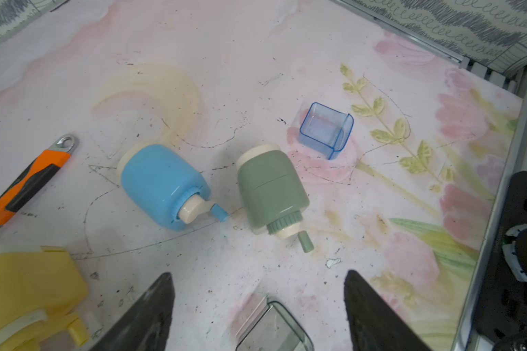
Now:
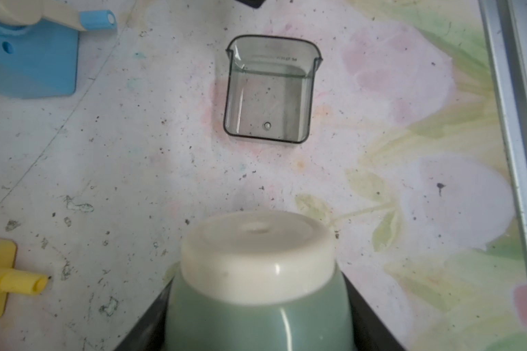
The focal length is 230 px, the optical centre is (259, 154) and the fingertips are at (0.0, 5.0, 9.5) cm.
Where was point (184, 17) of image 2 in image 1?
[263, 238]
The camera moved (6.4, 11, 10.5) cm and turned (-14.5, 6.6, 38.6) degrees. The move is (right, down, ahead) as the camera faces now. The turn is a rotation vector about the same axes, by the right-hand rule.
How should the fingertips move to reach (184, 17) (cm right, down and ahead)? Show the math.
In image 1: (263, 238)
Lens distortion: small, but non-square pixels can throw off triangulation
Estimated depth ≈ 17.2 cm
Right of the camera ≈ -5.6 cm
Down from the camera ≈ -9.6 cm
From the fingertips = (right, down, depth) − fingertips = (-5.6, -9.6, 17.2) − (0.0, 5.0, 9.5) = (-5.6, -14.6, 7.7) cm
Between the fingers? no
